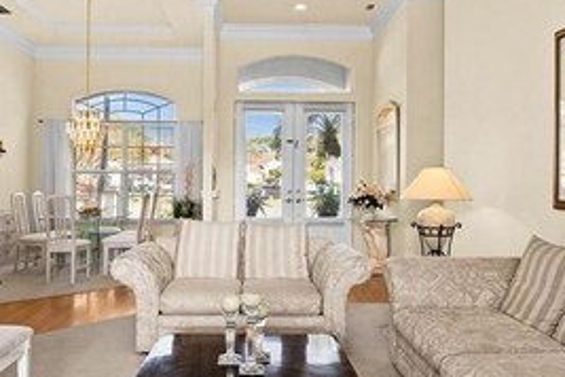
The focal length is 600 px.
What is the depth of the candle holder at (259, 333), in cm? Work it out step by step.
Edges: (257, 302), (261, 365)
Real size ≈ 28.8 cm
Size in pixels = √((261 - 257)² + (365 - 302)²) = 63 px
Depth = focal length · real size / size in pixels = 600 · 28.8 / 63 = 274.3 cm
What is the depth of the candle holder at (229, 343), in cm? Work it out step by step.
Edges: (236, 314), (228, 367)
Real size ≈ 24.7 cm
Size in pixels = √((236 - 228)² + (367 - 314)²) = 54 px
Depth = focal length · real size / size in pixels = 600 · 24.7 / 54 = 274.4 cm
